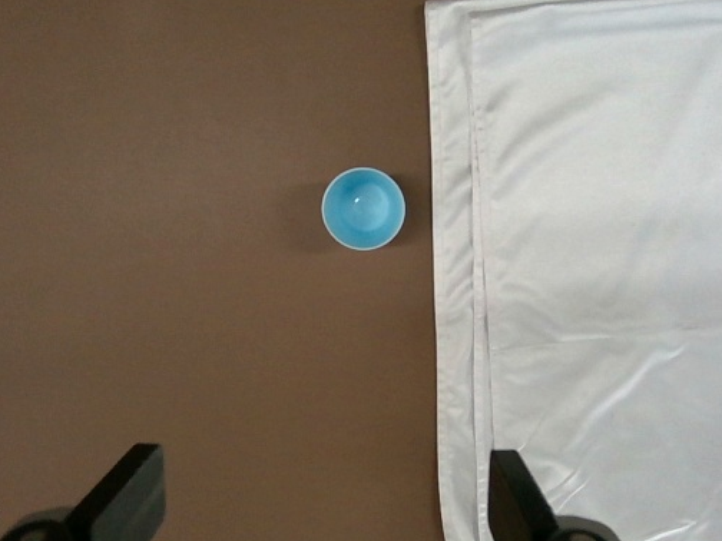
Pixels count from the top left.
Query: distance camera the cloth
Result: 57.7 centimetres.
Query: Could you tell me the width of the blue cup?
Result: 8.3 centimetres.
